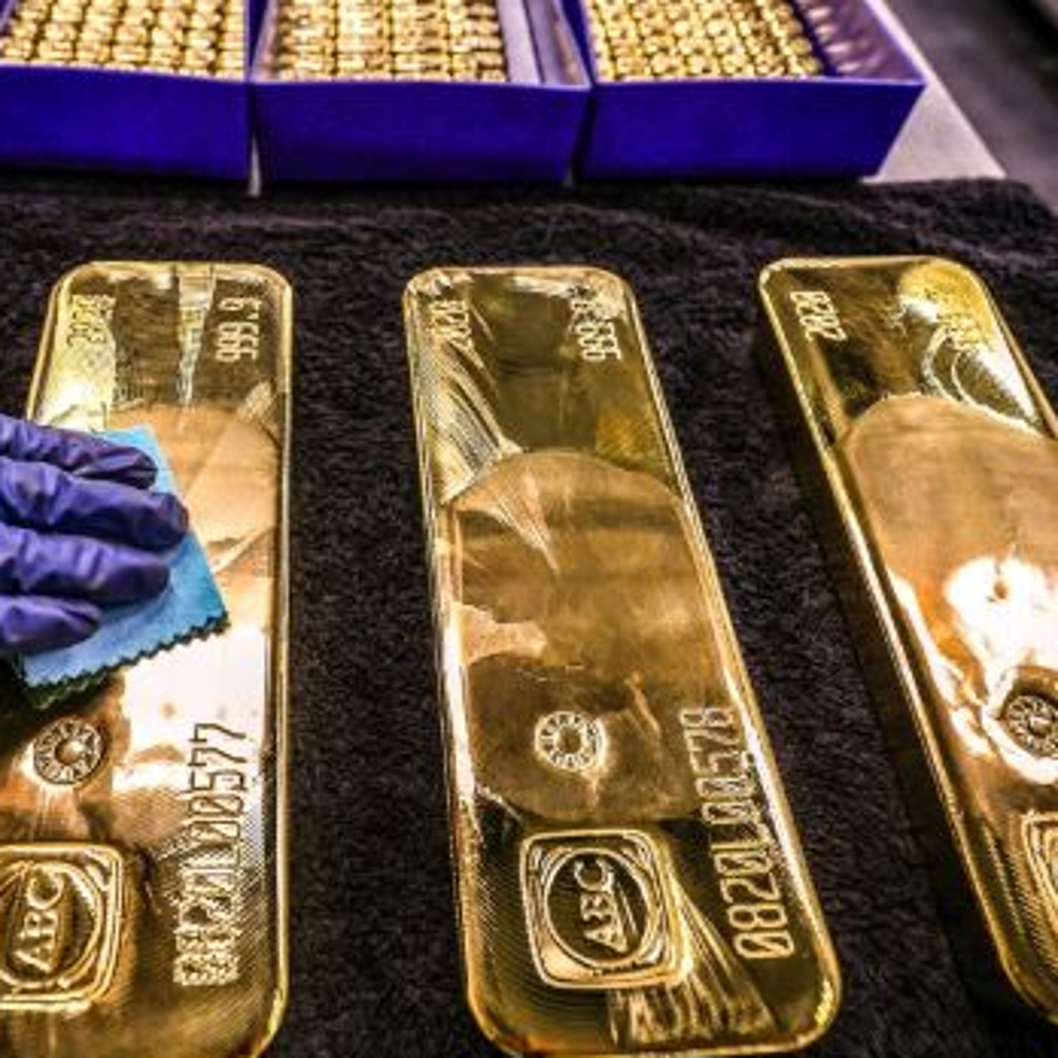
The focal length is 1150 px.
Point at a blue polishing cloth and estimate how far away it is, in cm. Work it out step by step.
Location: (141, 618)
Opposite edges: (44, 706), (190, 533)
Span in pixels = √((190 - 44)² + (706 - 533)²) = 226 px
Real span ≈ 6.2 cm
Distance from the camera = focal length · real span / span in pixels = 1150 · 6.2 / 226 = 31.5 cm
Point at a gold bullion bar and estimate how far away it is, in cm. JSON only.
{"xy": [135, 764], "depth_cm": 29.5}
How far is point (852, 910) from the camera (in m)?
0.30
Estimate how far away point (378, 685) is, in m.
0.33
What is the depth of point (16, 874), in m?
0.28
